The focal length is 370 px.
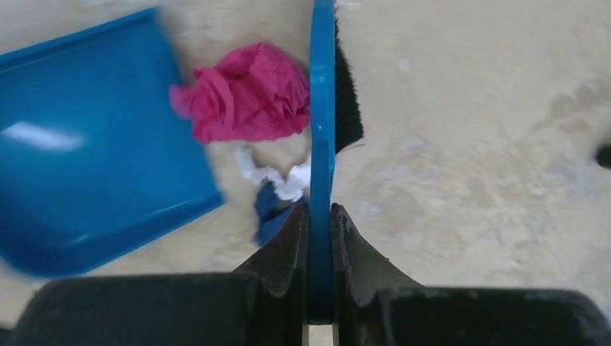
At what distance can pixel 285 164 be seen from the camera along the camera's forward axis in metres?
0.25

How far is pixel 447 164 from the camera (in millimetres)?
267

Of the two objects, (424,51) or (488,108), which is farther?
(488,108)

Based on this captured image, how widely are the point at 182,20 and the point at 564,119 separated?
0.884 feet

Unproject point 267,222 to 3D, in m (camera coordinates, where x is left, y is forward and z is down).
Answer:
(0.026, 0.253, 0.034)

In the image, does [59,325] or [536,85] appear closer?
[59,325]

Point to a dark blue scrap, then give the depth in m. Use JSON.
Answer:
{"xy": [270, 212], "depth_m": 0.250}

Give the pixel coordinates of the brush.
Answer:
(322, 102)

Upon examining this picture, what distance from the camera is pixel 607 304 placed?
0.41 m

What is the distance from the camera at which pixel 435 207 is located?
0.29 meters

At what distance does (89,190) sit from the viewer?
223mm

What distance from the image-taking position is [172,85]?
202mm

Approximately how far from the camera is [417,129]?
24.8 cm

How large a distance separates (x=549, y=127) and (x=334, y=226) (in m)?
0.23

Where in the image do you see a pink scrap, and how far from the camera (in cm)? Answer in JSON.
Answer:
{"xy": [246, 94], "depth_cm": 19.8}

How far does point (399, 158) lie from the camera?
0.846ft

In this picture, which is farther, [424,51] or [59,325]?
[424,51]

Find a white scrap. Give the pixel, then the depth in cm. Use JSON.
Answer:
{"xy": [282, 184], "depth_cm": 25.5}

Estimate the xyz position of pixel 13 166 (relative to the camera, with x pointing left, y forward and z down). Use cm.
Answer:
(15.7, 20.4, -0.3)

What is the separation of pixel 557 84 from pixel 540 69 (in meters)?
0.02

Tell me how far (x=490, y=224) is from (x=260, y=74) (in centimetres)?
23.6
